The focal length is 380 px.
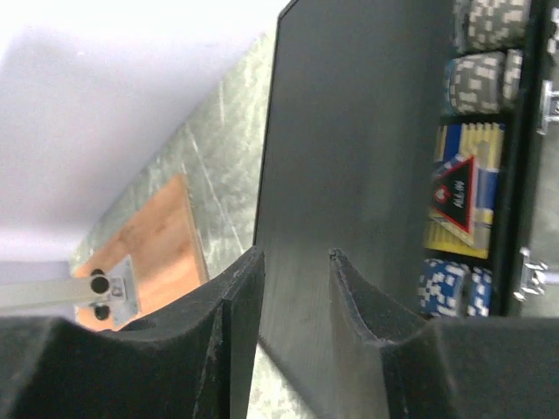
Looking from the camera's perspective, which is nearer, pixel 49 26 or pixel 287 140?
pixel 287 140

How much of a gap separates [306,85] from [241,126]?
0.171 metres

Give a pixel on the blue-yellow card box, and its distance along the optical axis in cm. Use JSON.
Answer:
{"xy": [464, 145], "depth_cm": 25.4}

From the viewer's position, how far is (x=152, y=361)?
48 mm

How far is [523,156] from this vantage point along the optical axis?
223 mm

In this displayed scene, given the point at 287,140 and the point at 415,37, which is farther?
the point at 287,140

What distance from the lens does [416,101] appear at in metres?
0.212

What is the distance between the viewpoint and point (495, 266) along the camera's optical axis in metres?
0.228

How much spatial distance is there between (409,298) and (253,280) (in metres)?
0.116

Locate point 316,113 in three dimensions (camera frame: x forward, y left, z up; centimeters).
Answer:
(30.4, -3.0, 7.7)

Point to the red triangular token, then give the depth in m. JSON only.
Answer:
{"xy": [456, 195], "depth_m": 0.249}

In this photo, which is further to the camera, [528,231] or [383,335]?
[528,231]

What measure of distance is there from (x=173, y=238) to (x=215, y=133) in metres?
0.163

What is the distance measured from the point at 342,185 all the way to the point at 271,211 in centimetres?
10.2

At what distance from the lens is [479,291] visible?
22.8 cm

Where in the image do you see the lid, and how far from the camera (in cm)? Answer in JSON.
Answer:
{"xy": [342, 130], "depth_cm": 27.2}

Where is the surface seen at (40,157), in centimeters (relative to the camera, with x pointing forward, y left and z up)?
(57.4, 34.5, 7.6)

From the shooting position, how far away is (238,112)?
48.5 centimetres

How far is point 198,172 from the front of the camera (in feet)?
1.773

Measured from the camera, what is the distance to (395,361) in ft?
0.143
